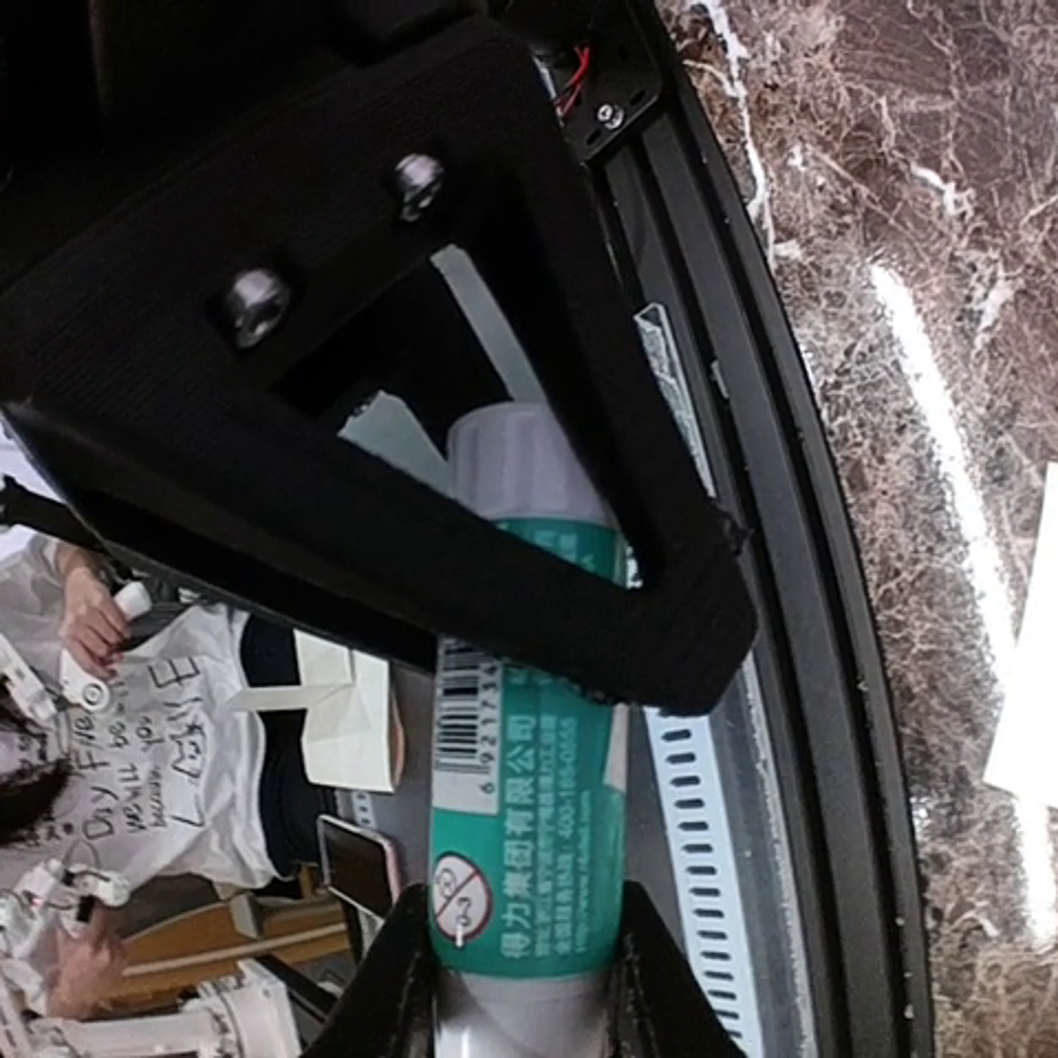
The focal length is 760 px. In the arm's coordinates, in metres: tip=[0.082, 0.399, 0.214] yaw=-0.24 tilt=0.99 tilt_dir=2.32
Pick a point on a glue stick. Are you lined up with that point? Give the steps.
Glue stick: at (527, 750)
Where the gripper would land if lowered vertically: (992, 693)
Error right in the picture ~ 0.013 m, after correcting for the viewing angle (in raw pixels, the point is left of the landing spot)
Error up in the picture ~ 0.028 m, after correcting for the viewing angle (in raw pixels, the point is below the landing spot)
Picture right, in the arm's axes = (cos(yaw), sin(yaw)) = (cos(-0.24), sin(-0.24)) = (0.971, -0.238)
Picture up, in the arm's axes = (-sin(yaw), cos(yaw)) = (0.238, 0.971)
Move = error right * picture right + error up * picture up = 0.013 * (0.971, -0.238) + 0.028 * (0.238, 0.971) = (0.019, 0.024) m
New position = tip + move = (0.082, 0.399) + (0.019, 0.024) = (0.101, 0.423) m
Length of the move = sqrt(0.019**2 + 0.024**2) = 0.031 m
Lined up (within 0.02 m)? 0.031 >= 0.02, so no
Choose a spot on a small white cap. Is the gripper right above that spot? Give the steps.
Small white cap: at (519, 468)
Where the gripper would land if lowered vertically: (992, 693)
Error right in the picture ~ 0.008 m, after correcting for the viewing angle (in raw pixels, the point is left of the landing spot)
Error up in the picture ~ 0.059 m
Picture right, in the arm's axes = (cos(yaw), sin(yaw)) = (cos(-0.24), sin(-0.24)) = (0.971, -0.238)
Picture up, in the arm's axes = (-sin(yaw), cos(yaw)) = (0.238, 0.971)
Move = error right * picture right + error up * picture up = 0.008 * (0.971, -0.238) + 0.059 * (0.238, 0.971) = (0.022, 0.055) m
New position = tip + move = (0.082, 0.399) + (0.022, 0.055) = (0.104, 0.454) m
Length of the move = sqrt(0.022**2 + 0.055**2) = 0.059 m
Lined up (within 0.02 m)? 0.059 >= 0.02, so no
